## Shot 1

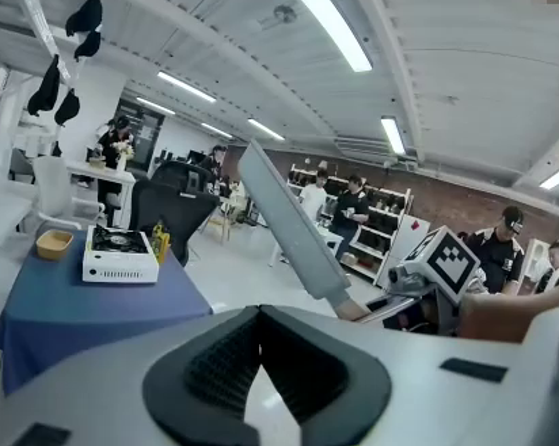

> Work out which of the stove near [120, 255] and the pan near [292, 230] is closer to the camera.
the pan
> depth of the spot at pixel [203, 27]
1.73 m
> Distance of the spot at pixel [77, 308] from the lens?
0.38 m
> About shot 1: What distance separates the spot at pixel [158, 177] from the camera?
0.92 m
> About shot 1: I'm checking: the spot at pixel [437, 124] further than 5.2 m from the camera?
no
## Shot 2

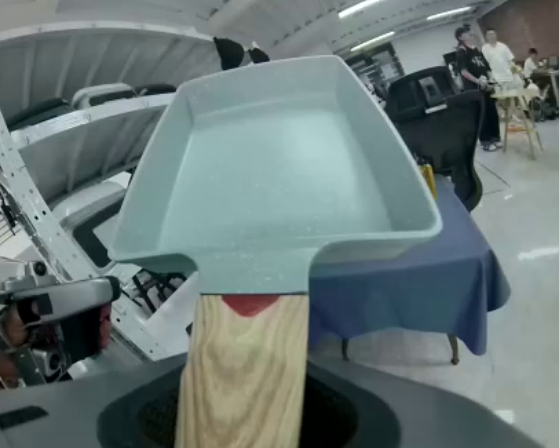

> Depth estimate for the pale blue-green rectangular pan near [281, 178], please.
0.15 m
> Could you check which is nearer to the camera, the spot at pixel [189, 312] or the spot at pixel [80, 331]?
the spot at pixel [80, 331]
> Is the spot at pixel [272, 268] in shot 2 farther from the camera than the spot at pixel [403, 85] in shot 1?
no
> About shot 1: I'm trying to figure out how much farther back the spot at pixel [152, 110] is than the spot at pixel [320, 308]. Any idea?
1.72 m
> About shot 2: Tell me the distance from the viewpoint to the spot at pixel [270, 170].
0.15 m
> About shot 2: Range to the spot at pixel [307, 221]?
0.14 m
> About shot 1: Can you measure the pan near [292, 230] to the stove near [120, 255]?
0.70 m
